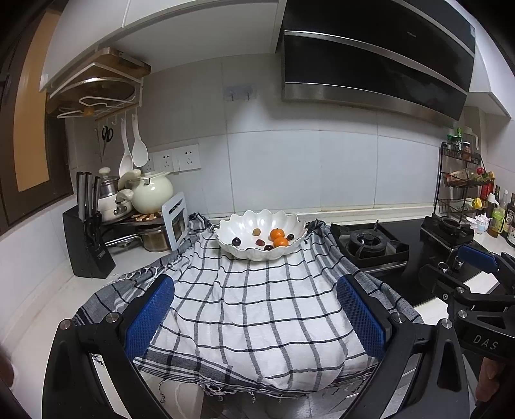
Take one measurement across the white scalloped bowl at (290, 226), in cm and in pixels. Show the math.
True size ≈ 27.1 cm
Edges: (217, 237), (304, 233)
Apparent size = sqrt((304 - 217)^2 + (237 - 233)^2) = 87 px
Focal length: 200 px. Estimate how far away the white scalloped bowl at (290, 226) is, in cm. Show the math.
Distance = focal length * true size / apparent size = 200 * 27.1 / 87 = 62.3 cm
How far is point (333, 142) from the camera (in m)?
0.657
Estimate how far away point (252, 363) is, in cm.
26.4
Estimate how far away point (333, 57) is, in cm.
41.1
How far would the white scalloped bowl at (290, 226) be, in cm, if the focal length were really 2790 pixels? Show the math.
Distance = focal length * true size / apparent size = 2790 * 27.1 / 87 = 869.1 cm
